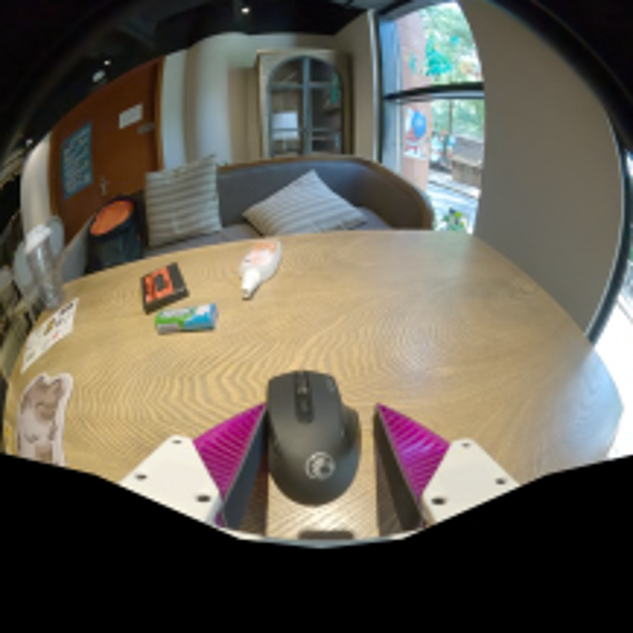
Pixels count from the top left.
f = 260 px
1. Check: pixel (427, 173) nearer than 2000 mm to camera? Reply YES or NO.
YES
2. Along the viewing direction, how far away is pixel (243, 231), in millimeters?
roughly 1174 mm
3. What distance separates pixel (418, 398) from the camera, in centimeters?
roughly 21.9 cm
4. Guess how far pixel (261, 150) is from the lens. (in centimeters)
roughly 193.6 cm
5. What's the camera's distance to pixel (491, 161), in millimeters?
roughly 734 mm
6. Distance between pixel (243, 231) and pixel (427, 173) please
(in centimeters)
roughly 129.2 cm
